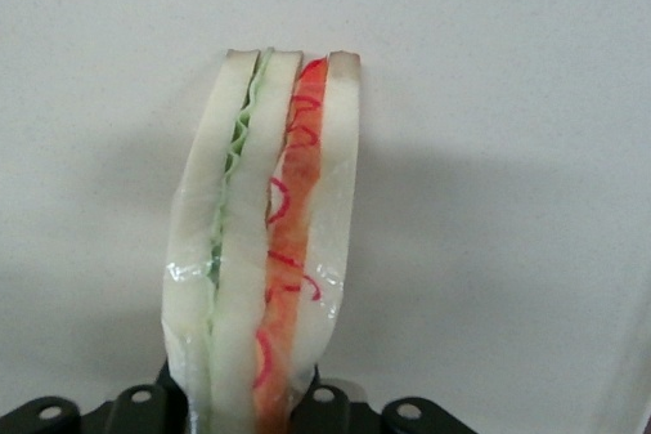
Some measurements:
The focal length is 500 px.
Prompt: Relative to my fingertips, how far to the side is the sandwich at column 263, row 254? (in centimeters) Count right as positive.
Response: 0.7

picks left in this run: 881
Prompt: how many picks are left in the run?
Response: There are 881 picks left in the run.

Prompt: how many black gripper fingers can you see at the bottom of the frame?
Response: There are two black gripper fingers.

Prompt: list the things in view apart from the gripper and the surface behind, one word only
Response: sandwich

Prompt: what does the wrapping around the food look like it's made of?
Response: clear plastic film

